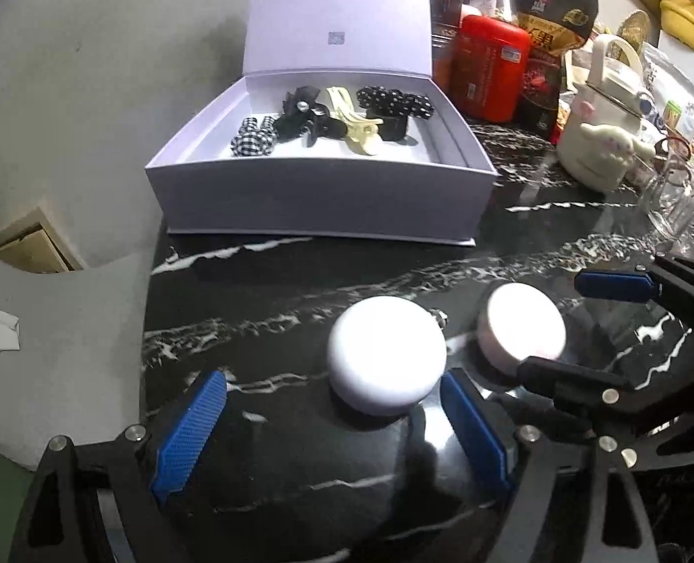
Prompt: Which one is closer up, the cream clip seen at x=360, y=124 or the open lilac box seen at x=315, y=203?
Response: the open lilac box

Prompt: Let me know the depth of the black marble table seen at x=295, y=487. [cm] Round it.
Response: 11 centimetres

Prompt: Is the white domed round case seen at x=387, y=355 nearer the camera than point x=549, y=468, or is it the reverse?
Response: point x=549, y=468

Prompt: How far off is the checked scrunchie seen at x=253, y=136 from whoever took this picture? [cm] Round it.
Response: 23 centimetres

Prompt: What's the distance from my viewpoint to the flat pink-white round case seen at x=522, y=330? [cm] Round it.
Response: 14 centimetres

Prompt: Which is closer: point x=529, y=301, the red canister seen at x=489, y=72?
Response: point x=529, y=301

